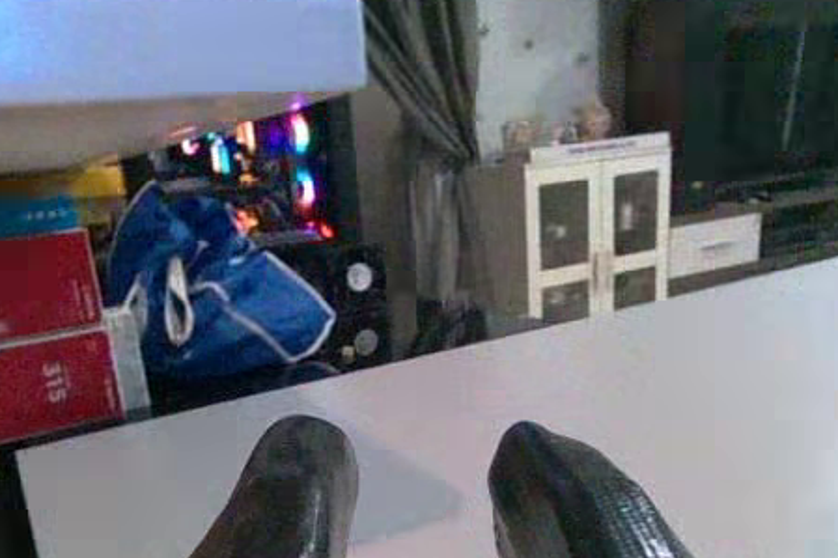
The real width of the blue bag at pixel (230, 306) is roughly 24.2 centimeters.
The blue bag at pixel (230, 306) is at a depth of 91.2 centimeters.
